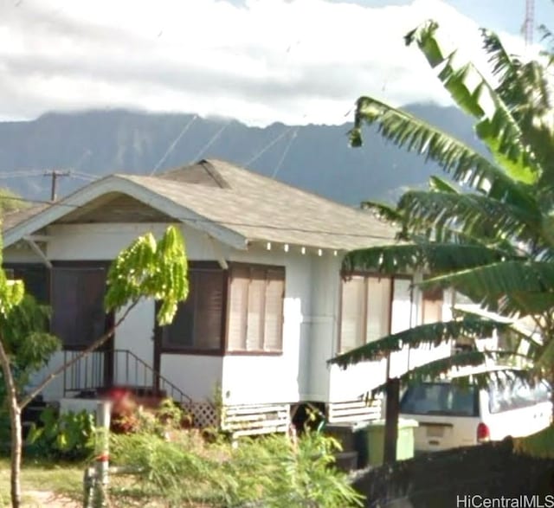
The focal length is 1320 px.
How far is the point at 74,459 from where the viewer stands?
1923 centimetres

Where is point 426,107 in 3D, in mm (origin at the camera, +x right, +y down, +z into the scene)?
(4073, -3991, 36031)

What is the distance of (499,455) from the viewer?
48.3 ft

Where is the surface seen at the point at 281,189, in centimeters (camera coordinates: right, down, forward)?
(10, -131, 2658)

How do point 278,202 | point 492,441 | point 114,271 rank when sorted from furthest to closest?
1. point 278,202
2. point 492,441
3. point 114,271

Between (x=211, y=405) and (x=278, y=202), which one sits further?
(x=278, y=202)

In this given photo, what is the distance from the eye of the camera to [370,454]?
20.1m

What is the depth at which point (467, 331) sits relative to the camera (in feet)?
50.4

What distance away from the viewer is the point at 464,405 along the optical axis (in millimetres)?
19562

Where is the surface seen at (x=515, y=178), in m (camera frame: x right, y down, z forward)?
(2.88, -0.91, 15.94)

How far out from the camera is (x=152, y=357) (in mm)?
21172

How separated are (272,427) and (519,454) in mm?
7485

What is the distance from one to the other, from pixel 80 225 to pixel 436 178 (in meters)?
6.65

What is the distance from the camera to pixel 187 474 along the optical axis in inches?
376

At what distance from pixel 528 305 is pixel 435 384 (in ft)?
18.5

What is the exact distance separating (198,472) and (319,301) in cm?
1351

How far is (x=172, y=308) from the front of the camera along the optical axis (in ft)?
36.9

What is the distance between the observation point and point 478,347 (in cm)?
1958

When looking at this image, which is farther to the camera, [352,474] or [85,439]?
[85,439]

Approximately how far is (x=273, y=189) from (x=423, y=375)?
1115cm

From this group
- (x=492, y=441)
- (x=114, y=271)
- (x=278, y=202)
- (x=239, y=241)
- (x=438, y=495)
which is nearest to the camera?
(x=114, y=271)

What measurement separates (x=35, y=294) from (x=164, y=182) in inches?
127

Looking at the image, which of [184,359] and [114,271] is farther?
[184,359]
